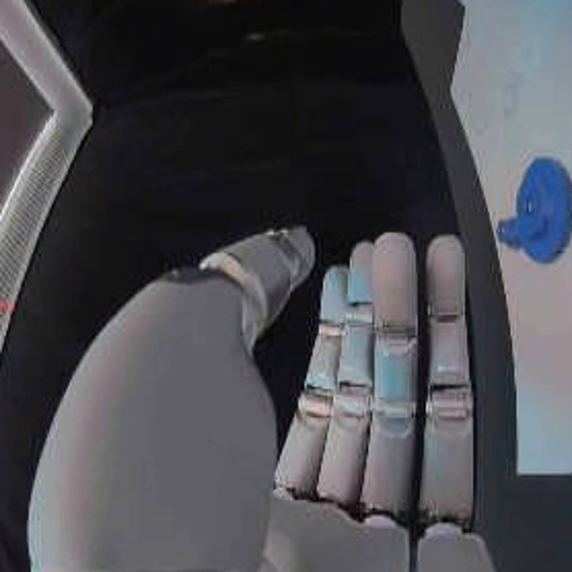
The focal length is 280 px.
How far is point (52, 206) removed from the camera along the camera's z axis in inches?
49.08

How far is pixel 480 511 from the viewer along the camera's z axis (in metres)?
0.227

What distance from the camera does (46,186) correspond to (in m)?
1.200

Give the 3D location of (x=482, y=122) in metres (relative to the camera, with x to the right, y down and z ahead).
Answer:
(0.229, -0.159, 0.267)

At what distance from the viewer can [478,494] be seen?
0.240m

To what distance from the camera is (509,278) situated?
0.228 m

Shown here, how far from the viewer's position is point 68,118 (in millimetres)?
1318

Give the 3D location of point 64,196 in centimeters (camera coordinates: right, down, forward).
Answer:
(-123.0, -45.5, 125.5)

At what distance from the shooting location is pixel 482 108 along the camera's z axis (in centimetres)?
26.2

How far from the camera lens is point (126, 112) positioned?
1390 millimetres

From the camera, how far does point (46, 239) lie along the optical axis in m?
1.166

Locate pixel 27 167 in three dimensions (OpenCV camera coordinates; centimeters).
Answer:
(-141.2, -59.9, 110.7)

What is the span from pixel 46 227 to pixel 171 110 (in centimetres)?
87.9
